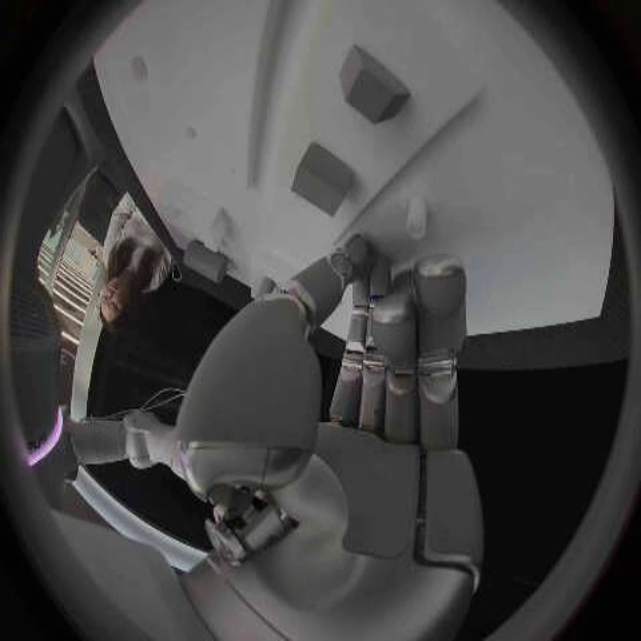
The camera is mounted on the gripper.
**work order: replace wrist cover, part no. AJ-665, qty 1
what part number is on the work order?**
the part number is AJ-665.

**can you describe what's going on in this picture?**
a grey robot hand with jointed fingers is reaching toward a white surface that has a few small objects on it. a person is visible off to the left, and the view is rounded and dark around the edges like a fisheye lens.

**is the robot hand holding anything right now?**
i can't see anything clearly in its grip.

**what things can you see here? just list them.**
there's a grey robot hand, a white surface, two grey blocks, a small pale cylinder, some thin wires, a person and part of what looks like another robot arm.

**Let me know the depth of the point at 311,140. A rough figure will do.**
~0.06 m

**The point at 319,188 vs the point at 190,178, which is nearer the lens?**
The point at 319,188

